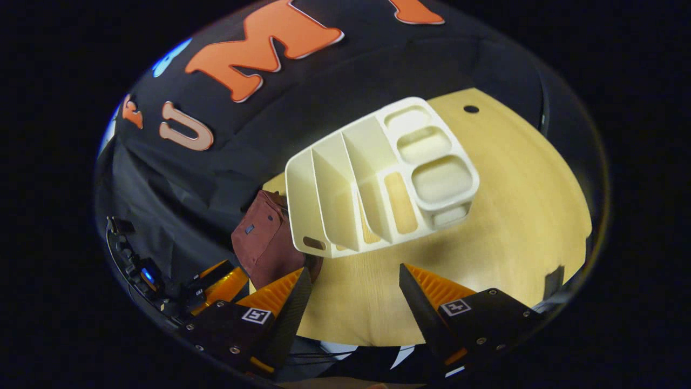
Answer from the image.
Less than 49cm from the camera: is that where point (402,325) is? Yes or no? Yes.
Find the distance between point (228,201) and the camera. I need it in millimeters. 828mm.
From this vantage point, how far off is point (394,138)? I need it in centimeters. 25.1cm.
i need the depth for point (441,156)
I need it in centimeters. 20.1cm.
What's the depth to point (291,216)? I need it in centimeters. 35.2cm.
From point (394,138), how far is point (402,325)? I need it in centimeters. 39.6cm.
